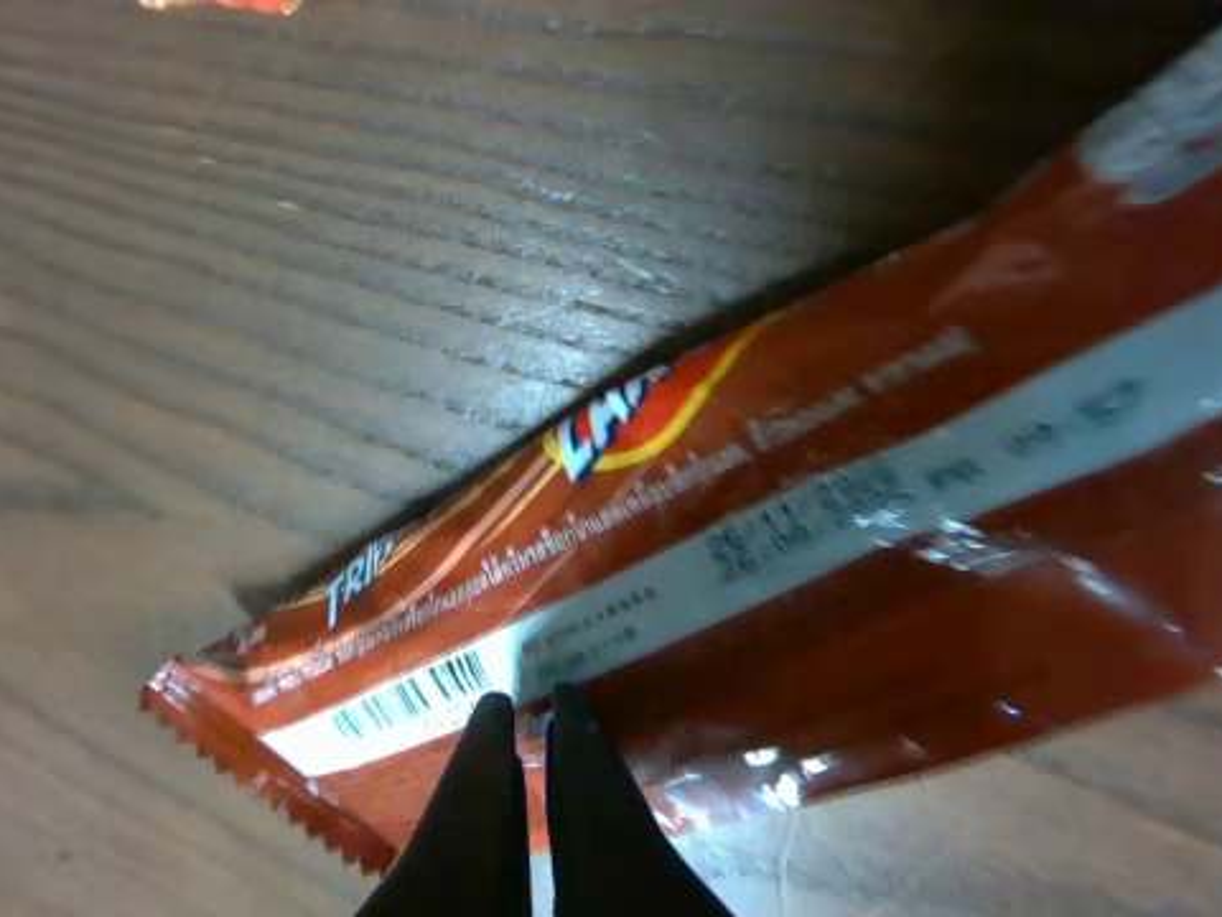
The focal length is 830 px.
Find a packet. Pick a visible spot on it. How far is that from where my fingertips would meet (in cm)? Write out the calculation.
Where the fingertips would meet: pixel (512, 758), depth ~ 9.5 cm
Packet: pixel (933, 523), depth ~ 8.5 cm
Forward = object depth - fingertip depth = 8.5 - 9.5 = -1.0 cm
Right of the fingertips ~ 4.4 cm
Down from the fingertips ~ -2.8 cm
Distance = sqrt(forward**2 + right**2 + down**2) = sqrt((-1.0)**2 + 4.4**2 + (-2.8)**2) = 5.3 cm
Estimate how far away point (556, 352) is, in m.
0.104
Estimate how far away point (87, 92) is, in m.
0.115
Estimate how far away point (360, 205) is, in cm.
10.6
